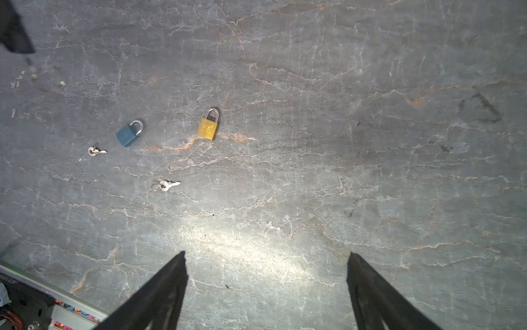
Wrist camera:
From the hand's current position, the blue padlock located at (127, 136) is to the left.
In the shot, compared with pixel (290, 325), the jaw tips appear higher.
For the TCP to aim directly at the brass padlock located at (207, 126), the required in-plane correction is 3.2 inches to the left and 0.3 inches up.
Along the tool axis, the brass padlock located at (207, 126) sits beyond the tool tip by 7.7 inches.
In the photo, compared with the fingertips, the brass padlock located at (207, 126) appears higher.
